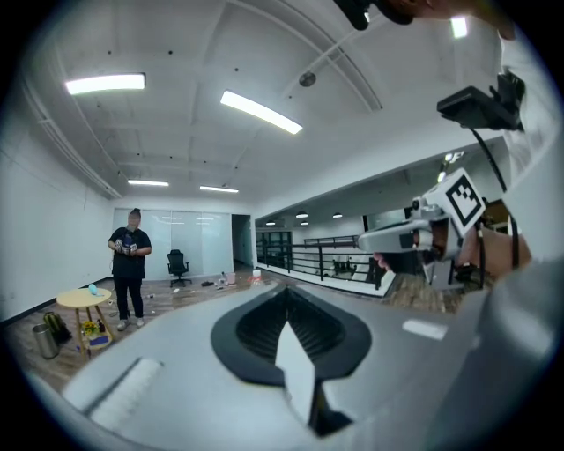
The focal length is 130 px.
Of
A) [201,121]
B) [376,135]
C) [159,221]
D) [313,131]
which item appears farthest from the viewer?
[159,221]

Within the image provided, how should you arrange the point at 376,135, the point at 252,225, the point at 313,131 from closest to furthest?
the point at 376,135 → the point at 313,131 → the point at 252,225

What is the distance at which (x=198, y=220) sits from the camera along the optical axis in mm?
4356

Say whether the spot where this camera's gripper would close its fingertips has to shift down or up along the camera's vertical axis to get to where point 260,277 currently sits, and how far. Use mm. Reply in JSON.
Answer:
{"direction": "down", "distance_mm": 192}

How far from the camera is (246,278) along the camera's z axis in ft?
12.683

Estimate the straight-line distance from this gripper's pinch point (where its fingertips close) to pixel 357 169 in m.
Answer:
2.798

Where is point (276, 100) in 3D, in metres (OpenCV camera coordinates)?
(-0.125, -2.209, 1.952)

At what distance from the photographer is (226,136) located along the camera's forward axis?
2779 millimetres

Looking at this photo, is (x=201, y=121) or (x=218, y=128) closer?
(x=201, y=121)

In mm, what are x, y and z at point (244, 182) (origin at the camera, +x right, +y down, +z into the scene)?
(-1613, -1587, 5333)

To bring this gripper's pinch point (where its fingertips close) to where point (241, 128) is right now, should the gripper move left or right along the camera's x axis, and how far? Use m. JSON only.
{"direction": "left", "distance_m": 0.968}

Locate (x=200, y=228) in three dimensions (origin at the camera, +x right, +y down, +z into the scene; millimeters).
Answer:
(-2986, 293, 4350)

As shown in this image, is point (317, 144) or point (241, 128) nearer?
point (241, 128)

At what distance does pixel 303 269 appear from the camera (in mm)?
4058

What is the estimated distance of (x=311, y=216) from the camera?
779.4 cm

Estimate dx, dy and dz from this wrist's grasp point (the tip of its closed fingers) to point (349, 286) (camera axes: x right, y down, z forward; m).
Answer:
(1.332, 1.289, 2.248)

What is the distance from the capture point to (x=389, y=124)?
5.492 ft

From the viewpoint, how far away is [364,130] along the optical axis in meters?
2.063

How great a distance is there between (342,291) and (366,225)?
7.459 m

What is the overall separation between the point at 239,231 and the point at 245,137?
14.312ft

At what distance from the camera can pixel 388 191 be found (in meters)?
5.589

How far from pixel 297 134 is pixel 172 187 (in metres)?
4.547

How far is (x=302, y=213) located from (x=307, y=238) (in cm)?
228.9

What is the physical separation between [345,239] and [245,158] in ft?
24.643

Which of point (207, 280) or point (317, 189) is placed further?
point (207, 280)

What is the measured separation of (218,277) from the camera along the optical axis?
408.2cm

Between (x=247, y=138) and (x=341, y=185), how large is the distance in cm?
253.5
